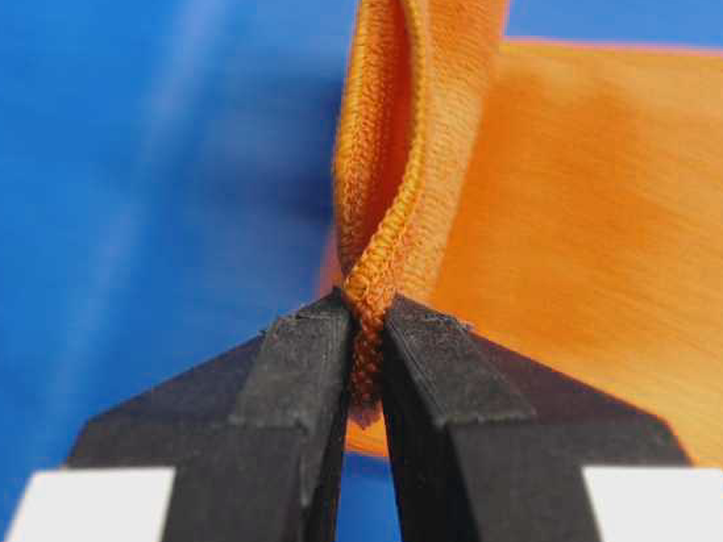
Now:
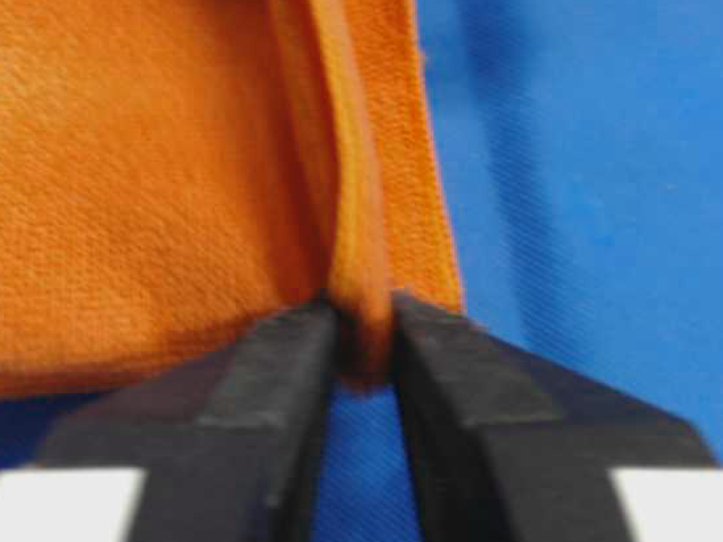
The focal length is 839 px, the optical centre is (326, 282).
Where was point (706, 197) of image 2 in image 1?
out of view
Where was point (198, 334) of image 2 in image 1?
out of view
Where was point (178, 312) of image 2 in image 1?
out of view
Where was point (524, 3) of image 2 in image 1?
out of view
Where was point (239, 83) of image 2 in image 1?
out of view
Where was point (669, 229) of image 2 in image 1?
out of view
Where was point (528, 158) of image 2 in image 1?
out of view
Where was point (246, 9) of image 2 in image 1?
out of view
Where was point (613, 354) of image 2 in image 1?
out of view
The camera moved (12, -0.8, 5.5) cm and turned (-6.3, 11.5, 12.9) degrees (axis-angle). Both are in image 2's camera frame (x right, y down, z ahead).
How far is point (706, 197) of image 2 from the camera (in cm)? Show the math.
Match in image 1: out of view, so can't triangulate
Depth ~ 20.6 cm
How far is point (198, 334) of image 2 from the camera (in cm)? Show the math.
Match in image 1: out of view, so can't triangulate
Depth ~ 17.1 cm
